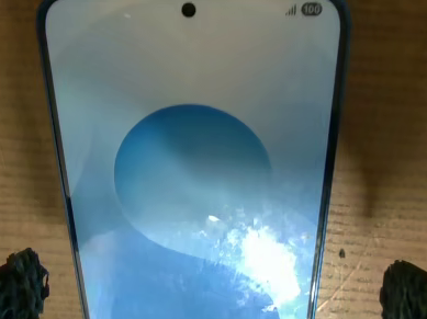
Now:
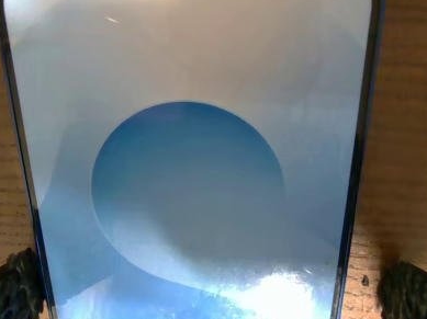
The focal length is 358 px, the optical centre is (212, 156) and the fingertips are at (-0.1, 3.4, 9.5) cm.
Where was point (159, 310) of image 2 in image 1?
[168, 276]
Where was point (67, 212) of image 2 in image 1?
[94, 197]
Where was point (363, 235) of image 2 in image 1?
[340, 215]
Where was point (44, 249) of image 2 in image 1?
[74, 230]
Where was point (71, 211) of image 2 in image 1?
[98, 196]
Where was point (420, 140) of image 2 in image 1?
[386, 136]
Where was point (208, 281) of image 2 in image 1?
[210, 252]
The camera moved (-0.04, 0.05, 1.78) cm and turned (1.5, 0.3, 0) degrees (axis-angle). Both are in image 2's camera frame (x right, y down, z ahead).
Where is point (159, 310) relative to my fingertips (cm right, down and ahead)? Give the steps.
Same point in image 1: (168, 276)
Lens distortion: small, but the point shifts too little to triangulate reliably
Depth by eye ≈ 9.1 cm
Right of the camera = (x − centre x) × depth / focal length = (159 − 212) × 9.1 / 358 = -1.3 cm
Down from the camera = (y − centre y) × depth / focal length = (310 − 156) × 9.1 / 358 = 3.9 cm
From the fingertips = (right, down, depth) − fingertips = (-1.3, 3.9, 9.1) − (-0.1, 3.4, 9.5) = (-1.2, 0.5, -0.4) cm
Is that point where the fingertips would close? yes
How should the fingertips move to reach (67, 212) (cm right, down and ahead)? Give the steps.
Same point in image 1: (94, 197)
Lens distortion: small
With the camera's turn undone = (94, 197) rotated by (-1.5, -0.3, 0) degrees = (92, 207)
Disparity in x = 92 − 67 = 25 px
Pixels from centre = 92 − 212 = -120 px
Depth = (focal length × move right − pixels from centre × move ahead) / disparity = (358 × (-0.04) − (-120) × 1.78) / 25 = (-14.32 − (-213.6)) / 25 = 199.28 / 25 = 8.0 cm
Right of the camera = (x − centre x) × depth / focal length = (67 − 212) × 8.0 / 358 = -3.2 cm
Down from the camera = (y − centre y) × depth / focal length = (212 − 156) × 8.0 / 358 = 1.3 cm
From the fingertips = (right, down, depth) − fingertips = (-3.2, 1.3, 8.0) − (-0.1, 3.4, 9.5) = (-3.1, -2.1, -1.5) cm
Is that point where the fingertips would close? no
